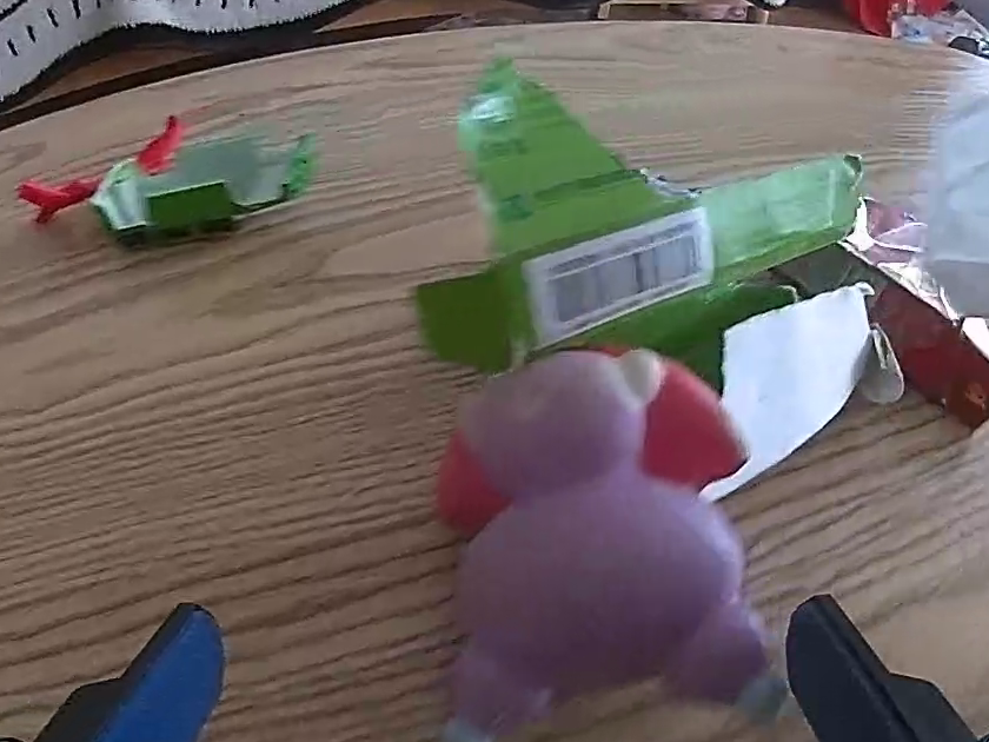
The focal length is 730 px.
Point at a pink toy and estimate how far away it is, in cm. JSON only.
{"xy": [609, 575], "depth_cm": 11.8}
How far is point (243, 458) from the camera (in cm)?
17.6
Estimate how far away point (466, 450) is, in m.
0.14
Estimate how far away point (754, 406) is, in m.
0.15
